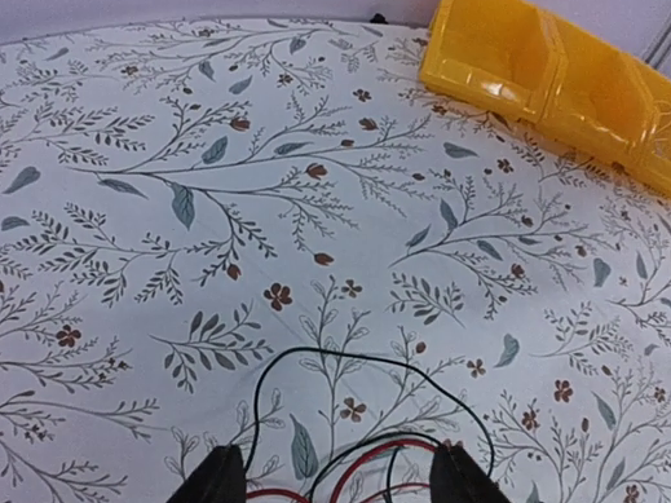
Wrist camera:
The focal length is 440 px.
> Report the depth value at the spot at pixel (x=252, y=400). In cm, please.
22.3 cm.
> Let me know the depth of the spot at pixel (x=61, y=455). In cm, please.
18.3 cm.
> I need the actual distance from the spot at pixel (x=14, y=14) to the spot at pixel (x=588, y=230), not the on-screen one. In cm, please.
62.6 cm.
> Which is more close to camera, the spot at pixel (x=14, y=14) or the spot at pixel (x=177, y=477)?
The spot at pixel (x=177, y=477).
